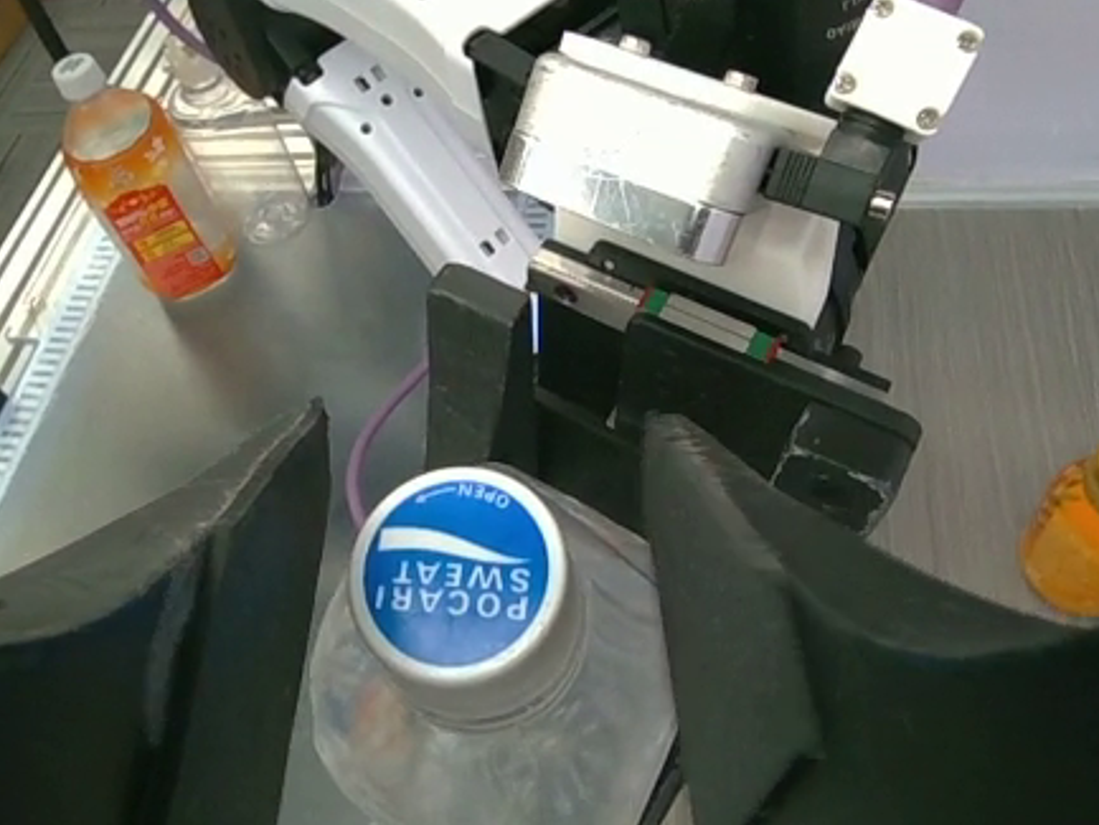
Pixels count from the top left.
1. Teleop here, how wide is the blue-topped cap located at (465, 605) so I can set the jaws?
0.027 meters
